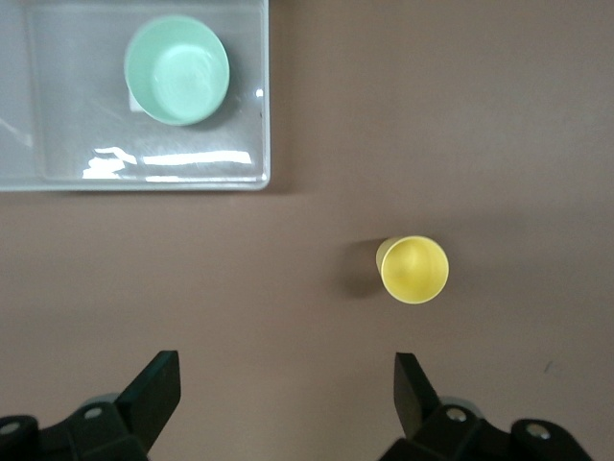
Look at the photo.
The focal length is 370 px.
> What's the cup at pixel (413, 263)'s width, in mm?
82 mm
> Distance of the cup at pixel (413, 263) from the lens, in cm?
48.0 cm
